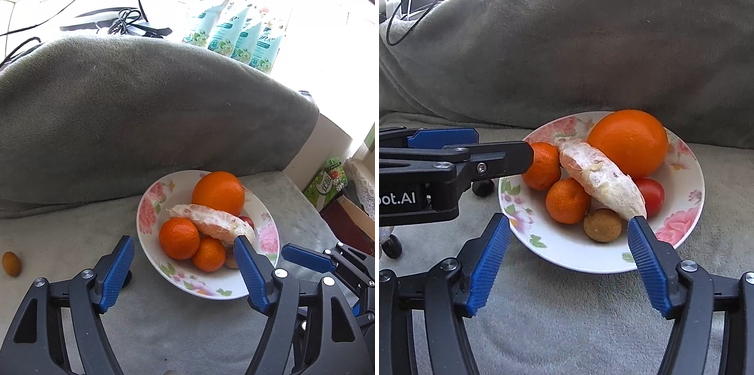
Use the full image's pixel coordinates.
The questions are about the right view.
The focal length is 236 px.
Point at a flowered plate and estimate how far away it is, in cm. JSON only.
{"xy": [688, 223], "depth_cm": 15.1}
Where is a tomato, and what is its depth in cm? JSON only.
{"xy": [653, 195], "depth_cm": 17.3}
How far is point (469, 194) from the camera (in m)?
0.232
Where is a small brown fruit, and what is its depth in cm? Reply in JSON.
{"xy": [602, 225], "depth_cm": 16.2}
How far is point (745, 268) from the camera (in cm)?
13.6
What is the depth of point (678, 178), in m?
0.193
